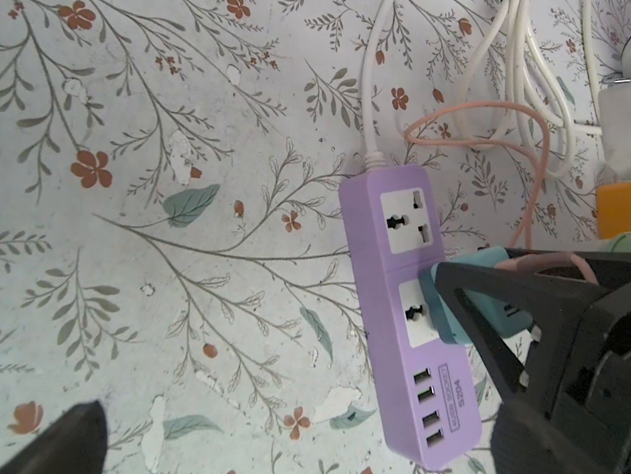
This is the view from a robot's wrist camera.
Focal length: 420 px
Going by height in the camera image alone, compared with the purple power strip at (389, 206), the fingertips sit lower.
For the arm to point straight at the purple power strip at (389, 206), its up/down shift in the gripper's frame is 2.6 cm down.
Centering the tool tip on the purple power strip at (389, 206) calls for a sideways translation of 4.5 cm right.
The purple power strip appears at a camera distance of 23.3 cm.
